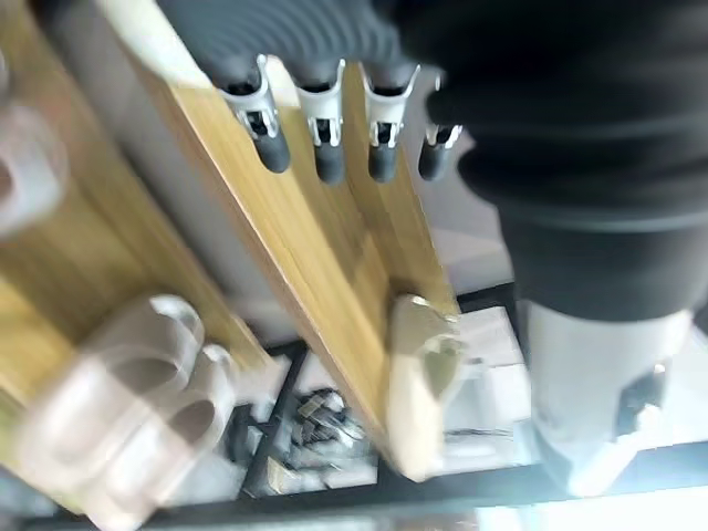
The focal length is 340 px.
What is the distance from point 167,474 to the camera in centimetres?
44.5

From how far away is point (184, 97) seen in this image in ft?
0.57

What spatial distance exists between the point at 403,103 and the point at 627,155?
85 mm

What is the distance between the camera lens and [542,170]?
0.245ft

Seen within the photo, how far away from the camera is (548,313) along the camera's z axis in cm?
9.7

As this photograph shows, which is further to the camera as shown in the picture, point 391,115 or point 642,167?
point 391,115

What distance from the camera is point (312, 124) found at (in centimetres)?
12.6

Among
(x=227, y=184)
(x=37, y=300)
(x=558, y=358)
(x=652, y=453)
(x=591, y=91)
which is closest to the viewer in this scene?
(x=591, y=91)

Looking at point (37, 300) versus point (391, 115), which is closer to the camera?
point (391, 115)

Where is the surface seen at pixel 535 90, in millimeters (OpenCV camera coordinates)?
(31, -35, 63)

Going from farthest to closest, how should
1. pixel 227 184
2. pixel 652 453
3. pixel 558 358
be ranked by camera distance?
pixel 652 453
pixel 227 184
pixel 558 358

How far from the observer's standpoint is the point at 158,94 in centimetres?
17.1

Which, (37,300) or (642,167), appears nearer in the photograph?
(642,167)

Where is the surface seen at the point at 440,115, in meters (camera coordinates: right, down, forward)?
(0.018, -0.039, 0.080)

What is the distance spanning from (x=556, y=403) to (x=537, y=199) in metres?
0.09

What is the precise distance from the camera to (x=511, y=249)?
0.302 feet

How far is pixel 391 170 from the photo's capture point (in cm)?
15.6

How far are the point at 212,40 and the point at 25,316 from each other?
0.50 meters

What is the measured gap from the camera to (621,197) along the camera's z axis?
0.225 feet

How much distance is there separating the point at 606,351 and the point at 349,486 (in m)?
0.34

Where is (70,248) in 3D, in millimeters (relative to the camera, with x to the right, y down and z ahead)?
(-364, -46, 437)

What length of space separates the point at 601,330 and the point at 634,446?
8.5cm

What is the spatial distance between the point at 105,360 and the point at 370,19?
1.539 ft
